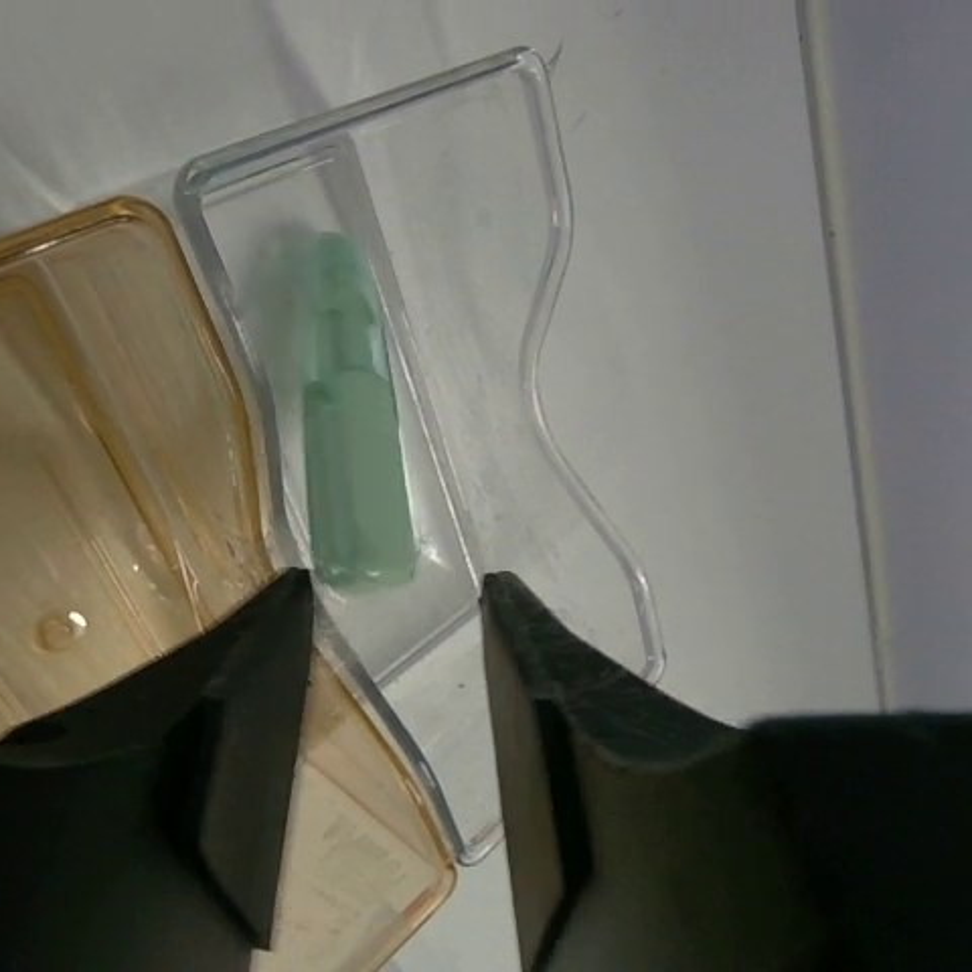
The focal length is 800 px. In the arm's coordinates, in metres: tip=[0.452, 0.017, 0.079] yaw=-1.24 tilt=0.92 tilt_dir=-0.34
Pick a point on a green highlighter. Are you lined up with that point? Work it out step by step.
Green highlighter: at (361, 515)
Spot straight below the gripper: (240, 521)
Offset right in the picture ≈ -0.012 m (measured parallel to the ground, though from here the point appears right of the landing spot)
Offset up in the picture ≈ 0.016 m
Picture right, in the arm's axes = (cos(yaw), sin(yaw)) = (cos(-1.24), sin(-1.24)) = (0.325, -0.946)
Picture up, in the arm's axes = (-sin(yaw), cos(yaw)) = (0.946, 0.325)
Move = offset right × picture right + offset up × picture up = -0.012 × (0.325, -0.946) + 0.016 × (0.946, 0.325) = (0.011, 0.017) m
New position = tip + move = (0.452, 0.017) + (0.011, 0.017) = (0.463, 0.034) m
Length of the move = √(0.011² + 0.017²) = 0.02025 m
Lined up (within 0.02 m)? 0.02025 ≥ 0.02, so no
